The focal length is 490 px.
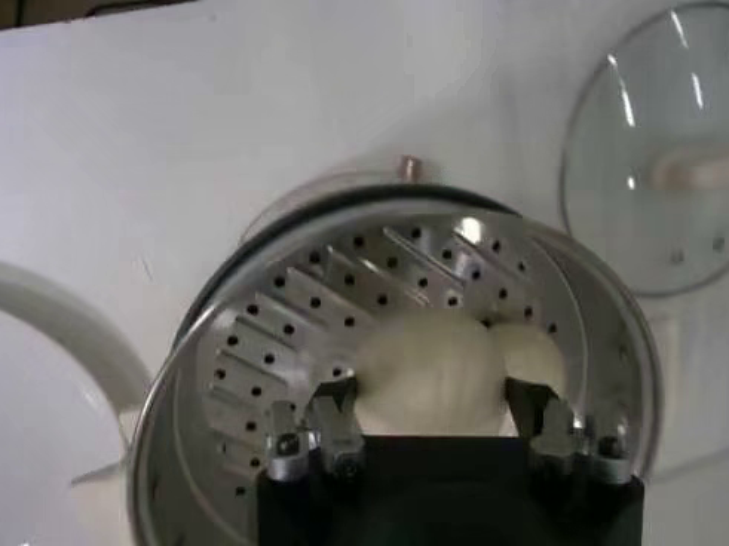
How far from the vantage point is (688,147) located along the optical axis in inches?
17.88

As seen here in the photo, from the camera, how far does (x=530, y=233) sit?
226 millimetres

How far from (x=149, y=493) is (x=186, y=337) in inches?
3.55

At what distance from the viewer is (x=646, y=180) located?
0.457 meters

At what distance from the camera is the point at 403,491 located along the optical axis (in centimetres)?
13.7

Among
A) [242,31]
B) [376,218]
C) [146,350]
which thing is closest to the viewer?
[376,218]

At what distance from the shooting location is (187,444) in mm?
298

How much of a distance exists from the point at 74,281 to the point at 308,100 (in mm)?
238

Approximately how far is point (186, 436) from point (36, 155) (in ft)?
0.805

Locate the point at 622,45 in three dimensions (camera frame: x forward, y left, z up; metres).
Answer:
(0.418, -0.234, 0.206)

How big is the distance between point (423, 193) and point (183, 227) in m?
0.242

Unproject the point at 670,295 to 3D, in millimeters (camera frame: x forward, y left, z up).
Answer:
(495, -331, -25)

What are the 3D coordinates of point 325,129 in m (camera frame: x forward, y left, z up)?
(0.405, 0.031, 0.118)

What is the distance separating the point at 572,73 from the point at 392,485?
1.341ft

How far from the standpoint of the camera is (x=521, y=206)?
1.470 ft

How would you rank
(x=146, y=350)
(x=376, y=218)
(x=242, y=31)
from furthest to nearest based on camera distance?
1. (x=146, y=350)
2. (x=242, y=31)
3. (x=376, y=218)

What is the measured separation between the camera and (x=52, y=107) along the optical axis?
1.231ft

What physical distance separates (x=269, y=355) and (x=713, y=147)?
0.467 m

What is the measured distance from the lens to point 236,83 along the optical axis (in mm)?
388

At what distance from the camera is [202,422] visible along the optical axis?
11.98 inches

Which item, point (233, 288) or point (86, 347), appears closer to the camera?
point (233, 288)

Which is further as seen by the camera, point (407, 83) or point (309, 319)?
point (407, 83)

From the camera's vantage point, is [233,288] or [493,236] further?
[493,236]
